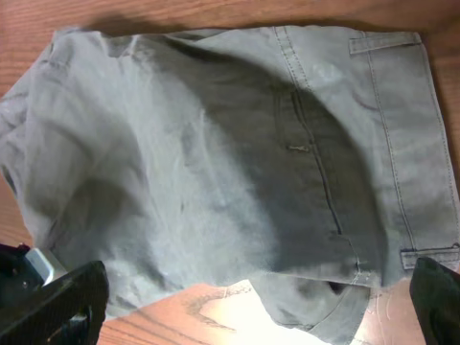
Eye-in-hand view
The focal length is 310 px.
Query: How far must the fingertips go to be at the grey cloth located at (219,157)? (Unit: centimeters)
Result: 10.3
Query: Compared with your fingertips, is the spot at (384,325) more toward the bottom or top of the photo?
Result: bottom
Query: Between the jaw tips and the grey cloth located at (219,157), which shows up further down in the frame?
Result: the jaw tips
